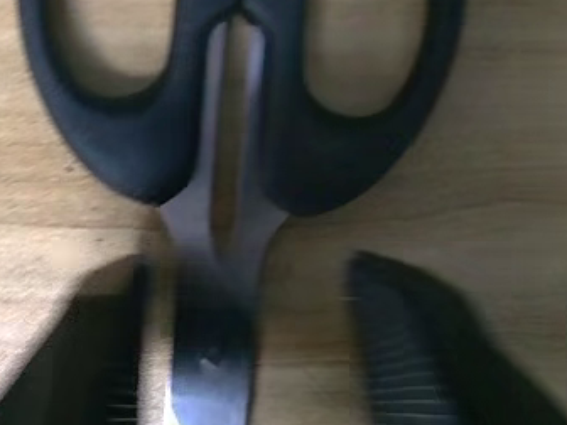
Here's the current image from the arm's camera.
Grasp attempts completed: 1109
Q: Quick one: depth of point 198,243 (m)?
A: 0.102 metres
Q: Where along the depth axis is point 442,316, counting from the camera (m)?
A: 0.086 metres
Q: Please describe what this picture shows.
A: The picture shows a pair of scissors with dark handles and metal blades lying on a wood-grained surface, with two dark, blurred gripper fingers at the lower edge.
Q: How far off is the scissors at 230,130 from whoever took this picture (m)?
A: 0.104 metres
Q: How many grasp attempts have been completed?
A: A total of 1109 grasp attempts have been completed.
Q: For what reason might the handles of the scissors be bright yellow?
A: The handles of the scissors are not bright yellow; they are a dark, blue-black colour.
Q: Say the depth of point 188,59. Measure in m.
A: 0.100 metres
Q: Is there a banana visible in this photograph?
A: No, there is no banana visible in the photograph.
